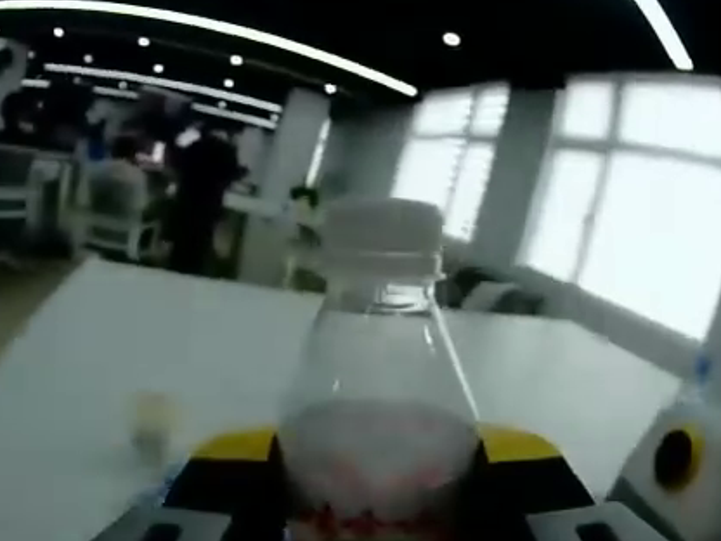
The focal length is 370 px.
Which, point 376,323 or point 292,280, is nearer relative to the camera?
point 376,323

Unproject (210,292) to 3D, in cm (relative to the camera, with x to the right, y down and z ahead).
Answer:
(-43.0, 6.2, 99.6)

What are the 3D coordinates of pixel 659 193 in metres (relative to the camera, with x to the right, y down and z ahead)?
(2.016, -0.527, 1.846)

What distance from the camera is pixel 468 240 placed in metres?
3.490

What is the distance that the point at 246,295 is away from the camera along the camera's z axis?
3.460 ft

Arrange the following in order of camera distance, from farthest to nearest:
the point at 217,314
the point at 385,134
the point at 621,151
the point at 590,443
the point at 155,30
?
the point at 385,134 → the point at 155,30 → the point at 621,151 → the point at 217,314 → the point at 590,443

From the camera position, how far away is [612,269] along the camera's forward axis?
7.053ft

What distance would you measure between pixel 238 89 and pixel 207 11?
2.148 m

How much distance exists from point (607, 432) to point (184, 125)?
11.807 feet

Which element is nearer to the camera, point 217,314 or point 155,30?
point 217,314

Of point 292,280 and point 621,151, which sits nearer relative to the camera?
point 621,151

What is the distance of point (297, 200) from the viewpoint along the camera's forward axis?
3521mm

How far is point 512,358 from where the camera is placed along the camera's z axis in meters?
1.117

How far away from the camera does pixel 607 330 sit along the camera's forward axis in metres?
2.115

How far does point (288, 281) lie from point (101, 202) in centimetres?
186.7

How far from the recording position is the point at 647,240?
192.3cm

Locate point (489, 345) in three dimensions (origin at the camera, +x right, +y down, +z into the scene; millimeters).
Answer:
(438, 257, 1184)

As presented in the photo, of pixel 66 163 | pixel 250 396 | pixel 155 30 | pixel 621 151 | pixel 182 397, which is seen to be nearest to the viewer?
pixel 182 397

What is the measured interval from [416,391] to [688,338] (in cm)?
251.1

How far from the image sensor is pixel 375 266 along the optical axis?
0.084 metres

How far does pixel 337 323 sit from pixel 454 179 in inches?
157.01

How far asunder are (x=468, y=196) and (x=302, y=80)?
11.442 feet

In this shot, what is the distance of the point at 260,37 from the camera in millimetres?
3352
